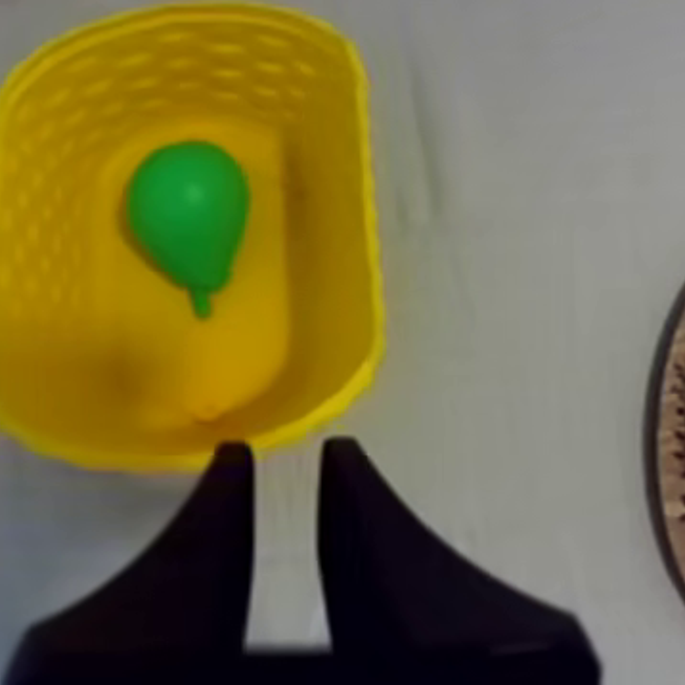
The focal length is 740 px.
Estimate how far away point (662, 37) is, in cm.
44.1
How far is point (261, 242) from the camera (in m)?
0.438
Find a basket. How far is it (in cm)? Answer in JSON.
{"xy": [25, 215], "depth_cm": 37.8}
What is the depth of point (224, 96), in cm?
41.8
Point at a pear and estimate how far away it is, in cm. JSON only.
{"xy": [186, 205], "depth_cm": 38.4}
